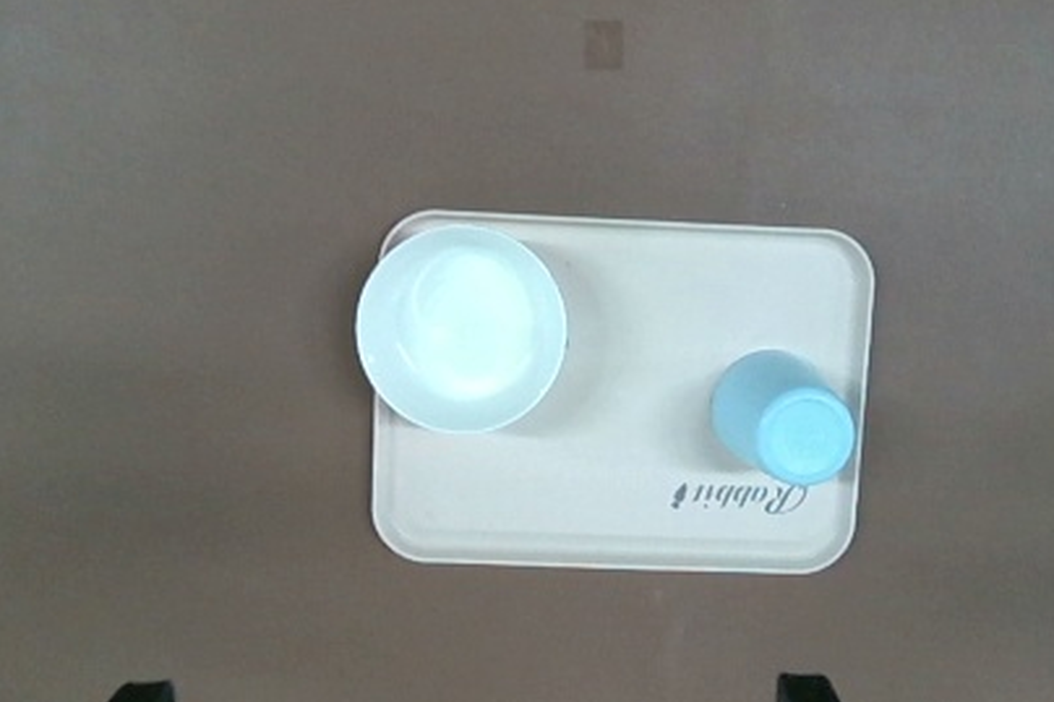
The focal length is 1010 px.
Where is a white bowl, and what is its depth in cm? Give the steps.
Position in the image: (460, 309)
Edge pixels: (358, 328), (564, 328)
Span in the image = 564 - 358 = 206 px
Real span ~ 11.9 cm
Distance from the camera = focal length * real span / span in the image = 1010 * 11.9 / 206 = 58.3 cm
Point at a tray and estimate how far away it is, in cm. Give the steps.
Position in the image: (609, 478)
Edge pixels: (613, 567), (630, 220)
Span in the image = sqrt((630 - 613)**2 + (567 - 220)**2) = 347 px
Real span ~ 22.0 cm
Distance from the camera = focal length * real span / span in the image = 1010 * 22.0 / 347 = 64.0 cm
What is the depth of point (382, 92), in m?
0.611
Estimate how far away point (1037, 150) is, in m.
0.630
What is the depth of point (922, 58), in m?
0.622
